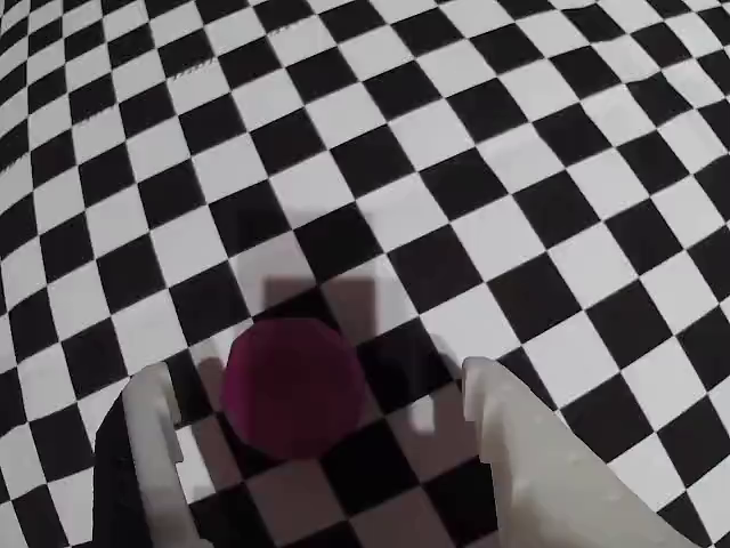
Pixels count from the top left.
Input: How much farther away does point (658, 26) sit than the pink ball at (294, 387) (centimeters)? Tell me briefly.
Output: Approximately 8.0 cm.
Input: How much farther away does point (34, 40) sit than point (699, 386) (centimeters)? Tell me briefly.
Output: Approximately 6.6 cm.
Input: How much farther away does point (607, 195) sit than point (379, 424) (centimeters)? Tell me briefly.
Output: Approximately 2.5 cm.
Input: What's the depth to point (443, 408) (centimeters)? Tell me briefly.
Output: I'd estimate 15.7 cm.
Input: Estimate, in the real 3D scene, the distance from point (443, 408) to the pink ball at (294, 387). (Unit: centimeters) Tell me briefly.
Output: Roughly 4.3 cm in a straight line.
Input: What's the camera's distance to point (379, 389) (centimeters)? Tell me briefly.
Output: Its depth is about 16.0 cm.
Input: distance point (699, 386) and point (607, 195)
(Unit: centimeters) Tell me briefly.
Output: Estimated: 6.4 cm.
Input: Q: distance between point (658, 26) and point (379, 389) (centimeters)? Tell me briefly.
Output: Approximately 17.3 cm.
